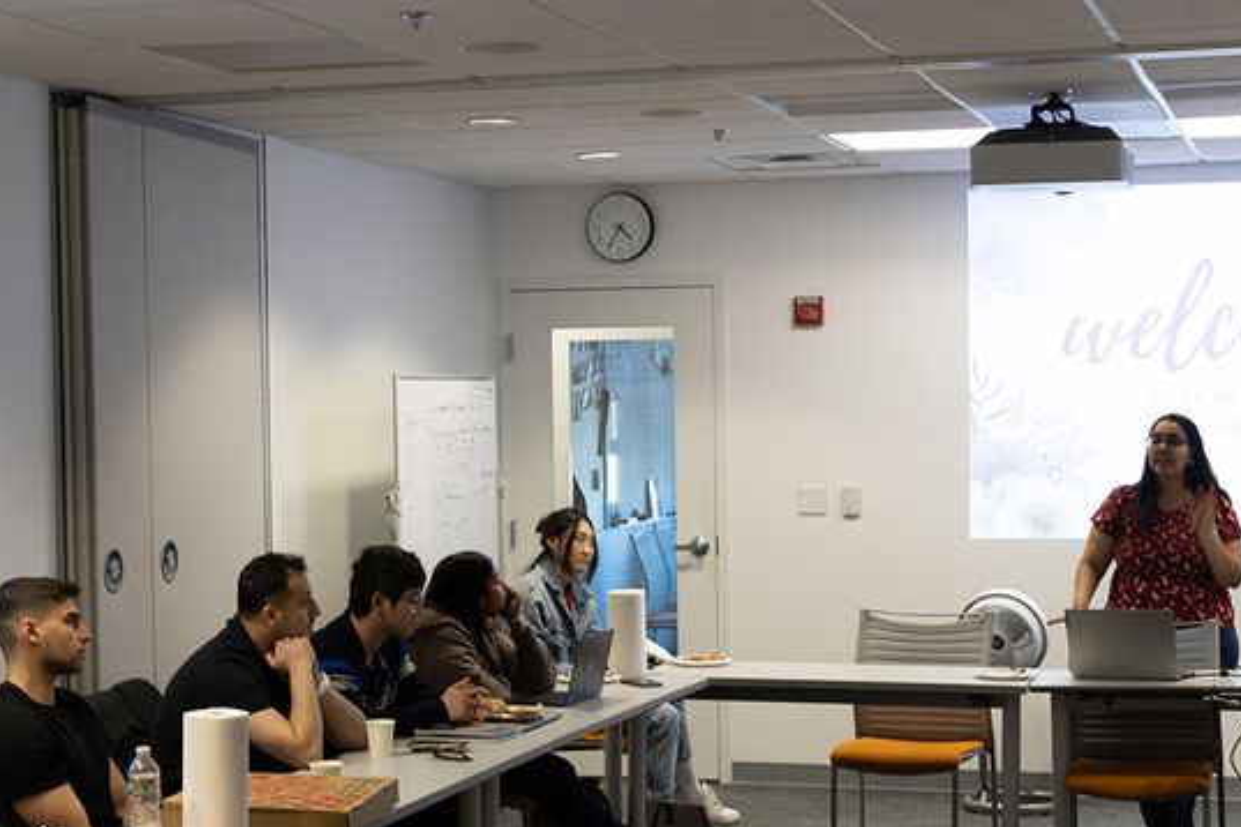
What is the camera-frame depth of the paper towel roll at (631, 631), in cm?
775.4
